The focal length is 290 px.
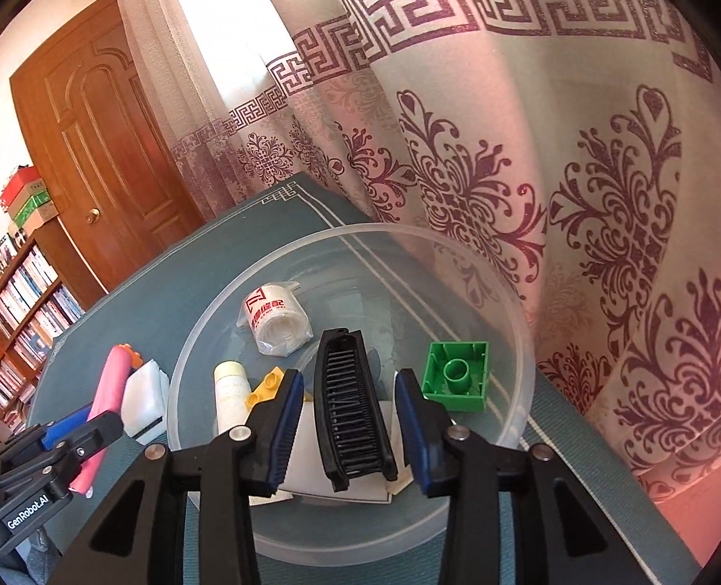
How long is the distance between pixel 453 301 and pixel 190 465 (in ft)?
0.596

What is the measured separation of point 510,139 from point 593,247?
0.088 meters

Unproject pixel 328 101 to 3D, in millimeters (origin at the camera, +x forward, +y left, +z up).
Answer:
(195, 23, 151)

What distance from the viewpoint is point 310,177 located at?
519 millimetres

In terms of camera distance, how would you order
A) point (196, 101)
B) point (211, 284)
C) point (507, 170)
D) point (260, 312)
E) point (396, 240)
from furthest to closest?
point (196, 101) → point (211, 284) → point (396, 240) → point (260, 312) → point (507, 170)

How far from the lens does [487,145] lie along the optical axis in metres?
0.103

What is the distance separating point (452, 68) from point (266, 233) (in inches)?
13.30

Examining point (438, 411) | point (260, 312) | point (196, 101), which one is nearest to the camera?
point (438, 411)

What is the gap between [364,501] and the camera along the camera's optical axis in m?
0.104

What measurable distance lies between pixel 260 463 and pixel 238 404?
10.6cm

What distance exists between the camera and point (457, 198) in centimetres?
15.2

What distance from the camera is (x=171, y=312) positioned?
309 millimetres

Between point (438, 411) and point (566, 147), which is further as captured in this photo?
point (566, 147)

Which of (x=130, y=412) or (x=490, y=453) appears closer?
(x=490, y=453)

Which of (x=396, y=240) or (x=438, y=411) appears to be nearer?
(x=438, y=411)

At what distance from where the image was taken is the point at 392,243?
22.1 cm

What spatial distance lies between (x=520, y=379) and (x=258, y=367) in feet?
0.549

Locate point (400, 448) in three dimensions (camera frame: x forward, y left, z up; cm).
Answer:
(11.5, -1.8, -6.9)

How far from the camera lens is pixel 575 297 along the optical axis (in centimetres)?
16.1

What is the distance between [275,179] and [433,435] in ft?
2.044

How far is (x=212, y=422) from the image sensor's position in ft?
0.538

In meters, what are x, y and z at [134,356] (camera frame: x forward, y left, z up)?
(0.240, 0.242, -0.067)

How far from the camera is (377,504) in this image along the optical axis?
0.112 metres
